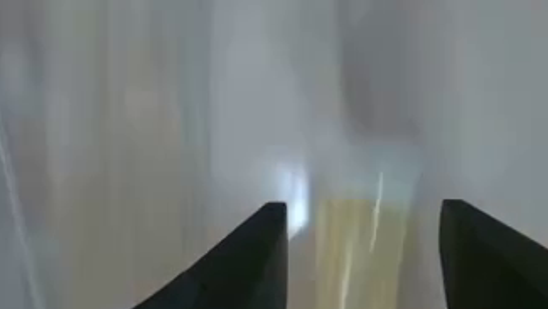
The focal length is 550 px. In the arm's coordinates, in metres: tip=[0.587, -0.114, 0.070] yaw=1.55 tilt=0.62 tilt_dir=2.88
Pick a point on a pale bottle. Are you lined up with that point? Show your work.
Pale bottle: pixel (356, 276)
Going straight down, the gripper lands at: (288, 236)
Error right in the image ≈ 0.022 m
Error up in the image ≈ -0.013 m
Image right, in the arm's axes = (cos(yaw), sin(yaw)) = (cos(1.55), sin(1.55)) = (0.021, 1.000)
Image up, in the arm's axes = (-sin(yaw), cos(yaw)) = (-1.000, 0.021)
Move = error right · image right + error up · image up = 0.022 · (0.021, 1.000) + (-0.013) · (-1.000, 0.021) = (0.013, 0.022) m
Target = tip + move = (0.587, -0.114) + (0.013, 0.022) = (0.600, -0.092) m
Length of the move = √(0.013² + 0.022²) = 0.026 m
Lined up (within 0.02 m)? 0.026 ≥ 0.02, so no
